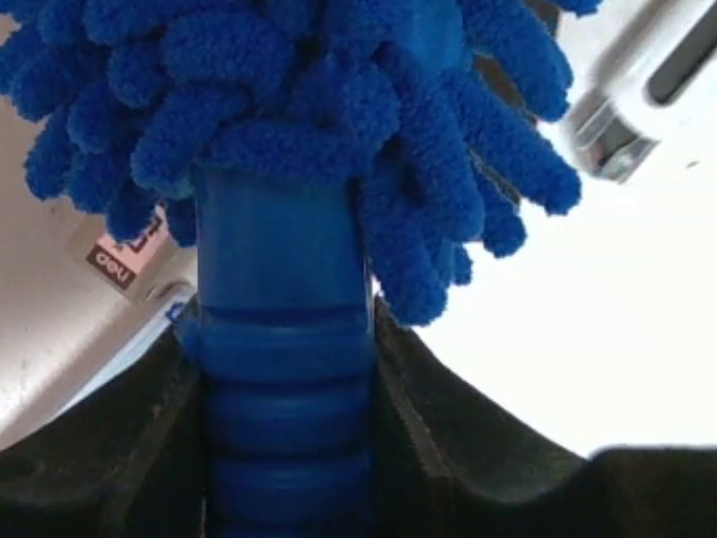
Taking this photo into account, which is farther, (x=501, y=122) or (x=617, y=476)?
(x=501, y=122)

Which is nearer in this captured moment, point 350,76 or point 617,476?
point 617,476

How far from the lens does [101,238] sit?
0.20 m

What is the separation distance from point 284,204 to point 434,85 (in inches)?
0.96

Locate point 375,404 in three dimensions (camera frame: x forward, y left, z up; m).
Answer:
(0.111, -0.002, -0.018)

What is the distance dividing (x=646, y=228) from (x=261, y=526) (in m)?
0.18

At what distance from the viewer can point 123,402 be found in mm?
95

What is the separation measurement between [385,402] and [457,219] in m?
0.02

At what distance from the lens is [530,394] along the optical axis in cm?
25.9

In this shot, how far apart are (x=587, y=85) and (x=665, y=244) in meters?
0.05

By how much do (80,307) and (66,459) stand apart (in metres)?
0.17

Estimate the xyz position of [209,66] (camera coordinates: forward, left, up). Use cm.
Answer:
(9.8, 1.8, 2.5)

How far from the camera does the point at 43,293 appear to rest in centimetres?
23.8

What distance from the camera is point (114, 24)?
0.10 m

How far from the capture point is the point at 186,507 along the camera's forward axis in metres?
0.09

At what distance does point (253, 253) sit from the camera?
10.8cm

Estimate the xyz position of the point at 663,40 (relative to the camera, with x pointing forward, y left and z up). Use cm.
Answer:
(23.9, -8.7, 6.6)

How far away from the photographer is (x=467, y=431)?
8.8 cm

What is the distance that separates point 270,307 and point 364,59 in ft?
0.11

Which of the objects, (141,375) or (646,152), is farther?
(646,152)

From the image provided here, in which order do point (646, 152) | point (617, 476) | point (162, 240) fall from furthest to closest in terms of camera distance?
point (646, 152) > point (162, 240) > point (617, 476)

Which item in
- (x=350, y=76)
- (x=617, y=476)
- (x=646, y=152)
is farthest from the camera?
(x=646, y=152)

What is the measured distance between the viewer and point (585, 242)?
25.4 cm
